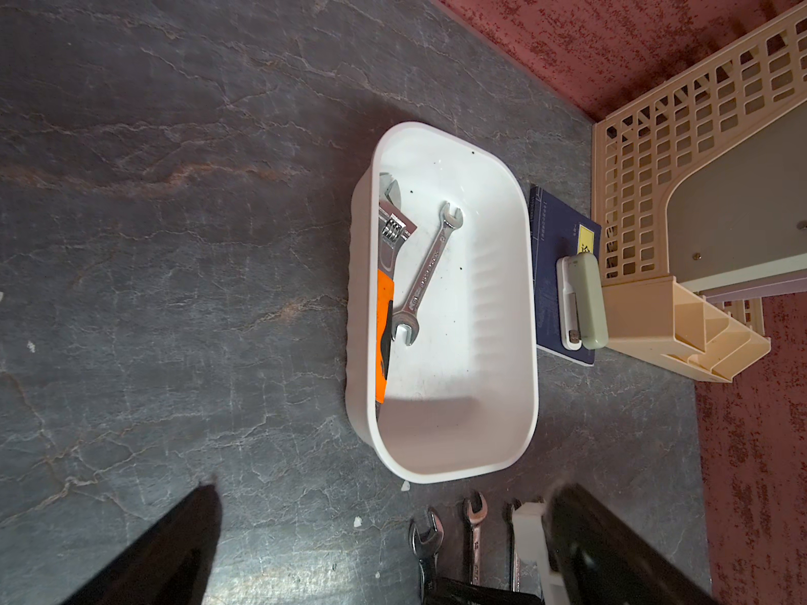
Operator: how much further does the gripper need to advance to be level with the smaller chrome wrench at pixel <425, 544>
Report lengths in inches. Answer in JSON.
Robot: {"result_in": 4.6}
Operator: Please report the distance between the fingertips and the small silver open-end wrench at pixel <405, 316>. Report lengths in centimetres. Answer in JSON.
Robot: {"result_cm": 21.6}
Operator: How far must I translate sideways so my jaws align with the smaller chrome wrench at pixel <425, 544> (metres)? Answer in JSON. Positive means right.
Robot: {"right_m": 0.035}
